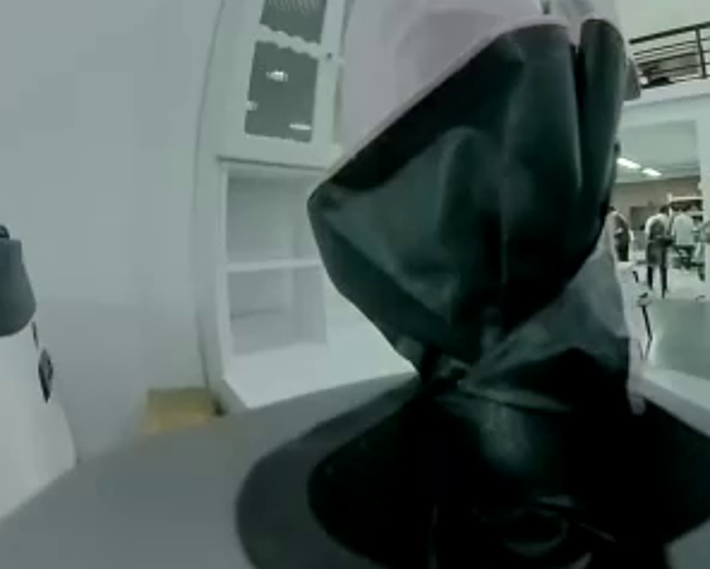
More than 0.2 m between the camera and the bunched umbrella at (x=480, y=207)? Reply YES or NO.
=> NO
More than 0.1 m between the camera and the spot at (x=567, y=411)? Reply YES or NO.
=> NO
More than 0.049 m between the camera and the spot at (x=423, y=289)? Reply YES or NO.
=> YES
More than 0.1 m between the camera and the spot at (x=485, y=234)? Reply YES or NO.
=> NO
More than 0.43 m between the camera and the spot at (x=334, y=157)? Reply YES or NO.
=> YES
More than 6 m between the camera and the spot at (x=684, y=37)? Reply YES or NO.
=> NO
